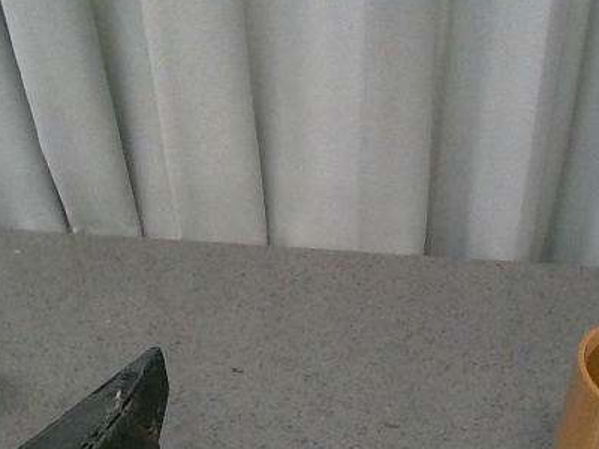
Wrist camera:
Question: Which is farther from the spot the photo was taken from, the spot at (533, 186) or the spot at (36, 229)?
Answer: spot at (36, 229)

Question: how far away is the spot at (556, 213) from the camera in this shot
[centimeters] Leave out the unit.
Answer: 61.0

Question: Distance from camera to the spot at (165, 199): does it exceed 100 cm? Write 1 for yes and 0 for no.
Answer: 0

Question: How far does the spot at (571, 8) lie from the point of view of this shot (centimeters)? Leave out the unit.
Answer: 50.1

